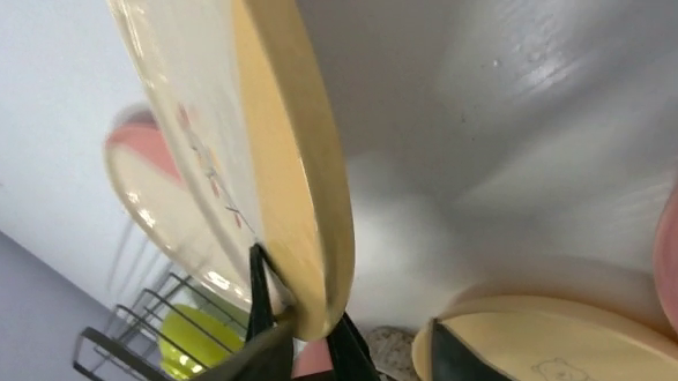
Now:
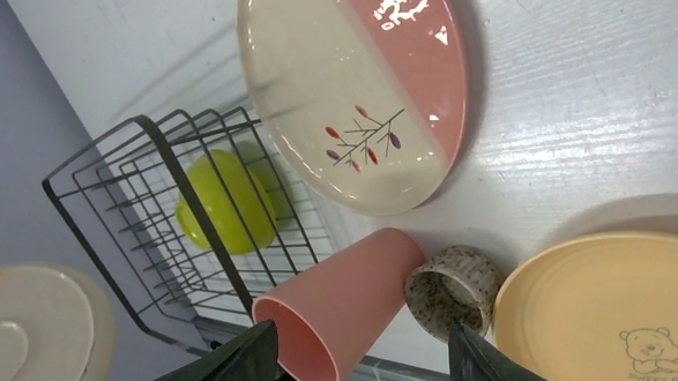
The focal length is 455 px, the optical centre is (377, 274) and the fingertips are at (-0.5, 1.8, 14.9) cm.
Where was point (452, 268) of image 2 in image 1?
[372, 357]
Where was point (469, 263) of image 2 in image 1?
[386, 346]
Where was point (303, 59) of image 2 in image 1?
[189, 227]
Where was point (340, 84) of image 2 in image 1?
[223, 236]
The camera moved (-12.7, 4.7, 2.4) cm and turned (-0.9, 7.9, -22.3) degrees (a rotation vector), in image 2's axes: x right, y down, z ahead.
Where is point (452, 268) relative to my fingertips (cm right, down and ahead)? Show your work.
Match in image 1: (372, 357)
Lens distortion: small
Corrected for the turn = (372, 357) rotated by (0.9, -7.9, 22.3) degrees = (280, 331)
Parallax in x = 280 − 452 = -172 px
Pixels from centre = 280 − 377 = -97 px
Depth = (focal length × move right − pixels from centre × move ahead) ÷ parallax = (455 × (-12.7) − (-97) × 2.4) ÷ (-172) = (-5778.5 − (-232.8)) ÷ (-172) = -5545.7 ÷ (-172) = 32.2 cm
Right of the camera = (x − centre x) × depth ÷ focal length = (452 − 377) × 32.2 ÷ 455 = 5.3 cm
Down from the camera = (y − centre y) × depth ÷ focal length = (268 − 274) × 32.2 ÷ 455 = -0.4 cm
Offset = (right, down, depth) − fingertips = (5.3, -0.4, 32.2) − (-0.5, 1.8, 14.9) = (5.8, -2.2, 17.3) cm
If I closed now, would that point be between the fingertips? no
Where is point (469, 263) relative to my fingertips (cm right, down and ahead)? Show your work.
Match in image 1: (386, 346)
Lens distortion: small
Corrected for the turn = (386, 346) rotated by (0.9, -7.9, 22.3) degrees = (298, 325)
Parallax in x = 298 − 469 = -171 px
Pixels from centre = 298 − 377 = -79 px
Depth = (focal length × move right − pixels from centre × move ahead) ÷ parallax = (455 × (-12.7) − (-79) × 2.4) ÷ (-171) = (-5778.5 − (-189.6)) ÷ (-171) = -5588.9 ÷ (-171) = 32.7 cm
Right of the camera = (x − centre x) × depth ÷ focal length = (469 − 377) × 32.7 ÷ 455 = 6.6 cm
Down from the camera = (y − centre y) × depth ÷ focal length = (263 − 274) × 32.7 ÷ 455 = -0.8 cm
Offset = (right, down, depth) − fingertips = (6.6, -0.8, 32.7) − (-0.5, 1.8, 14.9) = (7.1, -2.6, 17.8) cm
If I closed now, would that point be between the fingertips? no
